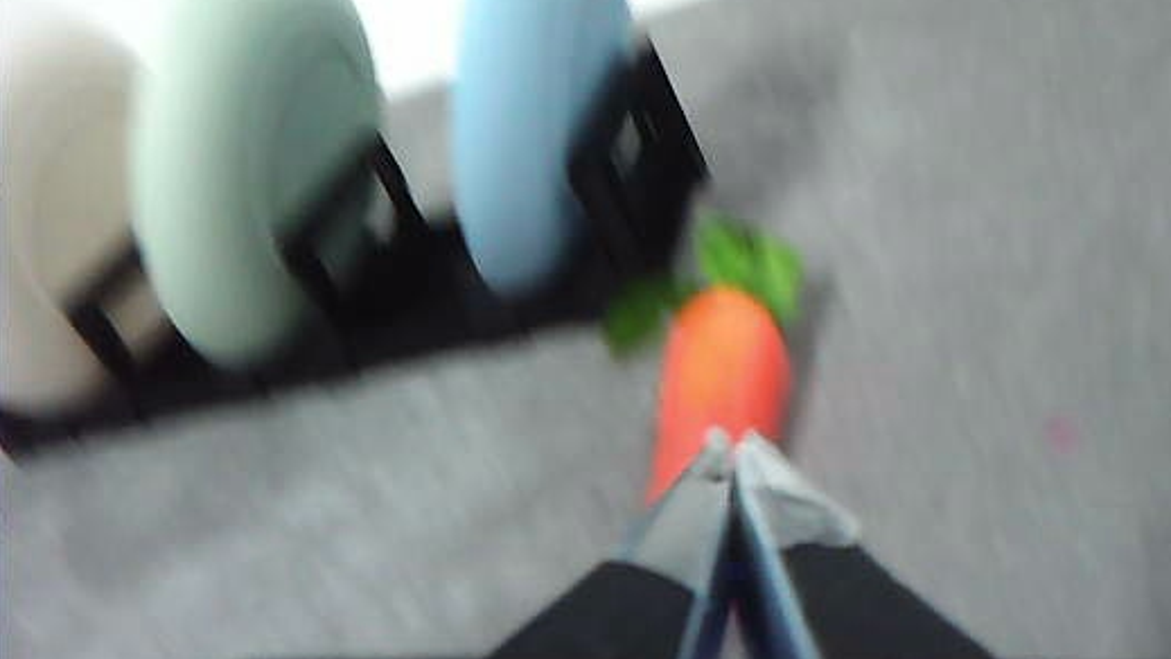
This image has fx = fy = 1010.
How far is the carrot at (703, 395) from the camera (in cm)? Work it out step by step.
Real size ≈ 4.5 cm
Edge pixels: (659, 390), (787, 406)
Size in pixels = √((787 − 659)² + (406 − 390)²) = 129 px
Depth = focal length × real size / size in pixels = 1010 × 4.5 / 129 = 35.2 cm
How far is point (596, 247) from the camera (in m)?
0.448
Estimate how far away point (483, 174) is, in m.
0.377
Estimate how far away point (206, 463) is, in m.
0.480
